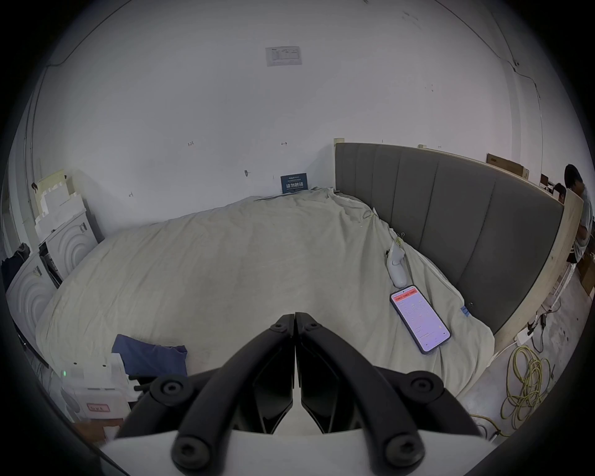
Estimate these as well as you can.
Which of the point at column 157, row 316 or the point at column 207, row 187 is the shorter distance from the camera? The point at column 157, row 316 is the nearer one.
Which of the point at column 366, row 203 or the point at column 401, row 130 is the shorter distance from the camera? The point at column 366, row 203 is the nearer one.
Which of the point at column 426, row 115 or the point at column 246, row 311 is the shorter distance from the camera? The point at column 246, row 311 is the nearer one.
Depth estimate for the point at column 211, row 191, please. Around 108.8 centimeters.
